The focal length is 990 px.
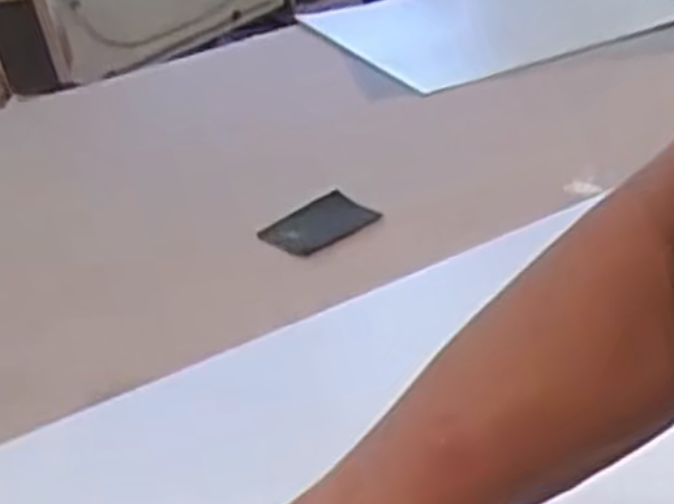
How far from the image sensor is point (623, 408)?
0.361 m

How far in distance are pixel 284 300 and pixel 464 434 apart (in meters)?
0.647

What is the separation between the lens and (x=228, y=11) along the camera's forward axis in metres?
2.256

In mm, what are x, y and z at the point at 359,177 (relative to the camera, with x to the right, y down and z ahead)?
(34, -108, 1478)

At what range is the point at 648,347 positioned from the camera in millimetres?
355

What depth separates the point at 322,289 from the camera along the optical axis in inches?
40.13

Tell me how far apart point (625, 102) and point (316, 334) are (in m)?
0.763

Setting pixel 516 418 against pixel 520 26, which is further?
pixel 520 26

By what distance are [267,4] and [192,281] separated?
146.9cm

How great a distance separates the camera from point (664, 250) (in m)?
0.355

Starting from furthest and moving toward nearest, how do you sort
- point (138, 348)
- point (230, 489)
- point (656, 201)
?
1. point (138, 348)
2. point (230, 489)
3. point (656, 201)

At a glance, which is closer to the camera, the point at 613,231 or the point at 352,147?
the point at 613,231

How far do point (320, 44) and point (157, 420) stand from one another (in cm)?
93.4

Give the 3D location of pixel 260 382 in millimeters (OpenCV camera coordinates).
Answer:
(-62, 106, 802)

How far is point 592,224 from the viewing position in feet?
1.252

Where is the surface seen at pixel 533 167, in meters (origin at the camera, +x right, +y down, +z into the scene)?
(0.297, -0.127, 1.502)

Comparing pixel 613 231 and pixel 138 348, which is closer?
pixel 613 231

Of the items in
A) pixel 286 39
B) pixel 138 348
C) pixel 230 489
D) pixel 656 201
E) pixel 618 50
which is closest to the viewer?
pixel 656 201

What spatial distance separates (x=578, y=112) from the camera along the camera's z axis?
1.415 metres

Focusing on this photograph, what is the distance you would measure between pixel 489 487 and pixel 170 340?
67.9cm

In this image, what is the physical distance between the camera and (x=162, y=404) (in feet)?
2.517

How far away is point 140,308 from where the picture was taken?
981 millimetres

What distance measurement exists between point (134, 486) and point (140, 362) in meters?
0.265
